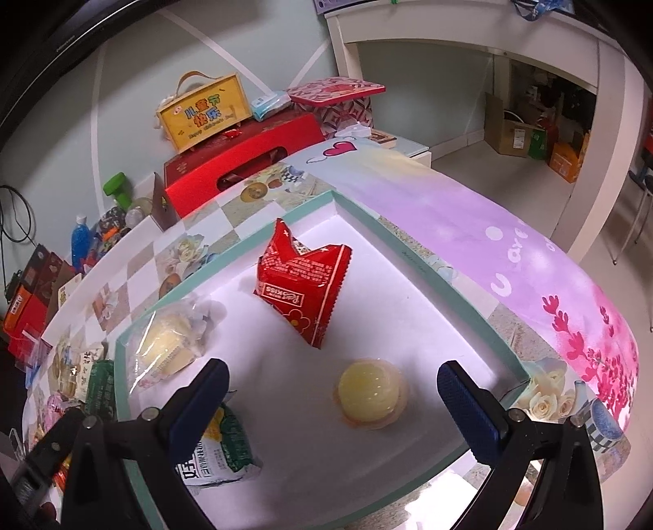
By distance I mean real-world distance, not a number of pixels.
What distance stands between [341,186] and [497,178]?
1110mm

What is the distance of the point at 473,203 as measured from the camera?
229 millimetres

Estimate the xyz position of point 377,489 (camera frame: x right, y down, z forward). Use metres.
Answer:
(0.028, 0.123, 0.114)

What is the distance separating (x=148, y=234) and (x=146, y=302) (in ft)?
0.498

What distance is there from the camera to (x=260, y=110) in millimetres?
441

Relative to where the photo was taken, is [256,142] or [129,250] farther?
[256,142]

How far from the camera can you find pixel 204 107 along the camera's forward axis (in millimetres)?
399

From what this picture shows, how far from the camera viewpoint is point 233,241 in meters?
0.275

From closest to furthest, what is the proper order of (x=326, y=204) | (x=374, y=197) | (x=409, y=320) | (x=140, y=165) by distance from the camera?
(x=409, y=320), (x=326, y=204), (x=374, y=197), (x=140, y=165)

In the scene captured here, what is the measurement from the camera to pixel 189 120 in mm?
402

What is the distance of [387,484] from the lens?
4.51 inches

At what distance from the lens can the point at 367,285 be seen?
0.196 m

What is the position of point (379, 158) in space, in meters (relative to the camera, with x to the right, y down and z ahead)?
(0.067, -0.181, 0.314)

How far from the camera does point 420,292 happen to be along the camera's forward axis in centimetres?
18.2

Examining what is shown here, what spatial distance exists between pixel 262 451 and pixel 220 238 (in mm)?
243

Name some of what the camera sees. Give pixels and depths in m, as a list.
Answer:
- jelly cup (372, 394): 0.130 m
- red pouch (304, 285): 0.158 m

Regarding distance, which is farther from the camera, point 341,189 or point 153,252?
point 153,252

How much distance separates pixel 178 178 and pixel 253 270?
0.309 m
